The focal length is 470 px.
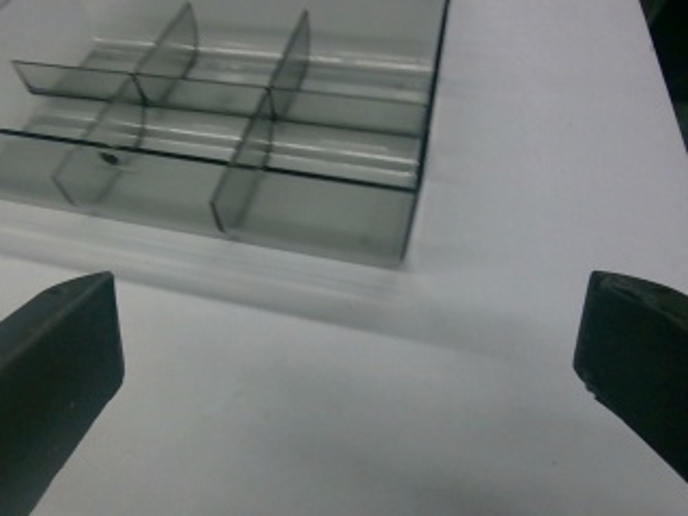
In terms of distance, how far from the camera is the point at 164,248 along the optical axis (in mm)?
165

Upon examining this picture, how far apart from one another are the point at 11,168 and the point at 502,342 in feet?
0.563

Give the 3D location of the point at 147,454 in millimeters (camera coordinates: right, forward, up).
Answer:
(-54, 123, -54)

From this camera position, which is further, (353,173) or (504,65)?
(504,65)

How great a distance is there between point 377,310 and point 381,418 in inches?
1.34

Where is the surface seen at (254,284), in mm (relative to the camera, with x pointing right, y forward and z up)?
(-30, 156, -9)

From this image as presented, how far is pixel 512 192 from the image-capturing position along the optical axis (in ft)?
0.592

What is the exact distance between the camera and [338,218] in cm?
13.8

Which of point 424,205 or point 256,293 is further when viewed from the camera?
point 424,205

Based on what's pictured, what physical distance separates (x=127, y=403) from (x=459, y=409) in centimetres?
9.5

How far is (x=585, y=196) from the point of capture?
17.9 centimetres

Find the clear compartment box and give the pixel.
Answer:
(170,130)

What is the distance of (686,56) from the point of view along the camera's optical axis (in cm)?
108.1

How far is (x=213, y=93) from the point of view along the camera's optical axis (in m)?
0.198

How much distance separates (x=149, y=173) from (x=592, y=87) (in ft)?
0.637

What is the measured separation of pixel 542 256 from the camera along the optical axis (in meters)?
0.163

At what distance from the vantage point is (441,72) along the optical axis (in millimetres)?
226

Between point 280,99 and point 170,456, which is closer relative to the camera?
point 170,456
